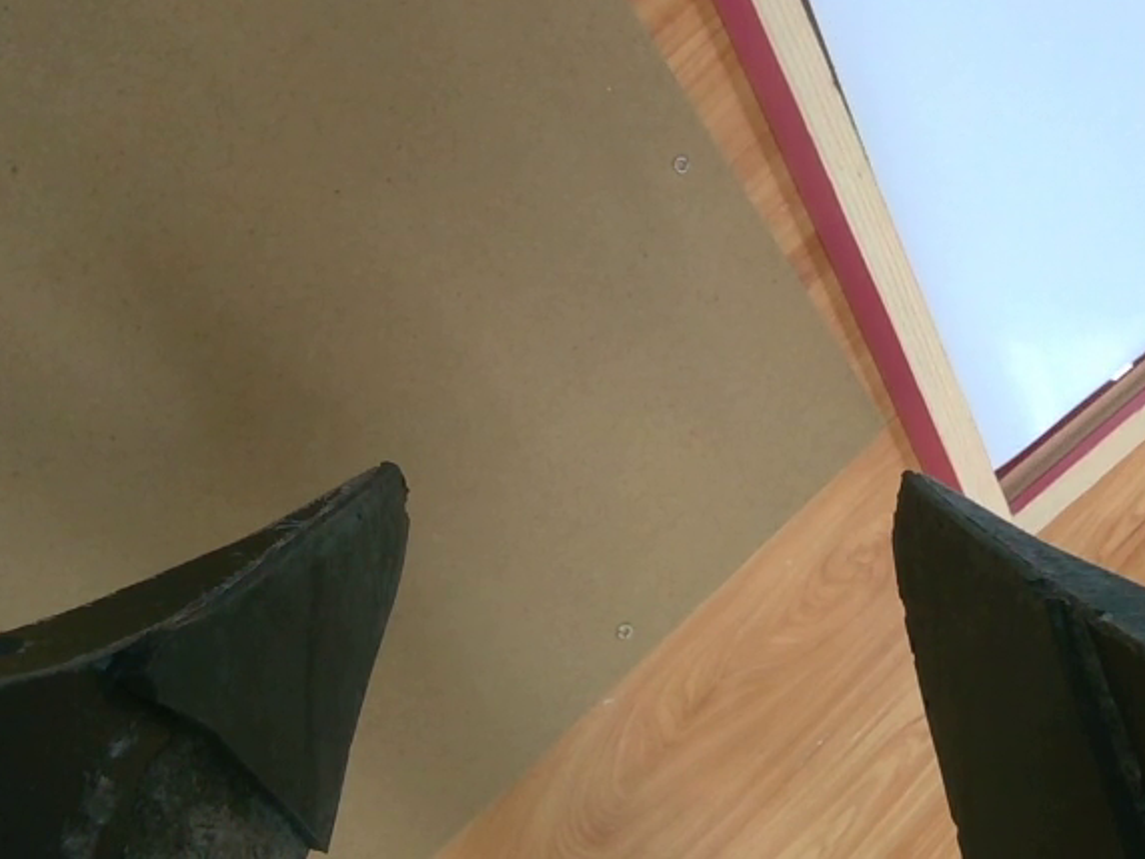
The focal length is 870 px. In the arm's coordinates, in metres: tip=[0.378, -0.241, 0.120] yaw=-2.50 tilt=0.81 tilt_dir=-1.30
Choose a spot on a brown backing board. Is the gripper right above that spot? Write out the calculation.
Brown backing board: pixel (253, 223)
Spot straight below the gripper: (512, 394)
Offset right in the image: about -0.065 m
Offset up in the image: about 0.045 m
Image right, in the arm's axes = (cos(yaw), sin(yaw)) = (cos(-2.50), sin(-2.50)) = (-0.801, -0.598)
Image up, in the arm's axes = (-sin(yaw), cos(yaw)) = (0.598, -0.801)
Move = offset right * image right + offset up * image up = -0.065 * (-0.801, -0.598) + 0.045 * (0.598, -0.801) = (0.079, 0.003) m
New position = tip + move = (0.378, -0.241) + (0.079, 0.003) = (0.457, -0.238) m
Length of the move = sqrt(0.079^2 + 0.003^2) = 0.079 m
Lined up (within 0.02 m)? 0.079 >= 0.02, so no
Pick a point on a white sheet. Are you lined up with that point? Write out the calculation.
White sheet: pixel (1141, 73)
Spot straight below the gripper: (512, 394)
Offset right in the image: about 0.234 m
Offset up in the image: about 0.109 m
Image right, in the arm's axes = (cos(yaw), sin(yaw)) = (cos(-2.50), sin(-2.50)) = (-0.801, -0.598)
Image up, in the arm's axes = (-sin(yaw), cos(yaw)) = (0.598, -0.801)
Move = offset right * image right + offset up * image up = 0.234 * (-0.801, -0.598) + 0.109 * (0.598, -0.801) = (-0.122, -0.227) m
New position = tip + move = (0.378, -0.241) + (-0.122, -0.227) = (0.256, -0.468) m
Length of the move = sqrt((-0.122)^2 + (-0.227)^2) = 0.258 m
Lined up (within 0.02 m)? 0.258 >= 0.02, so no
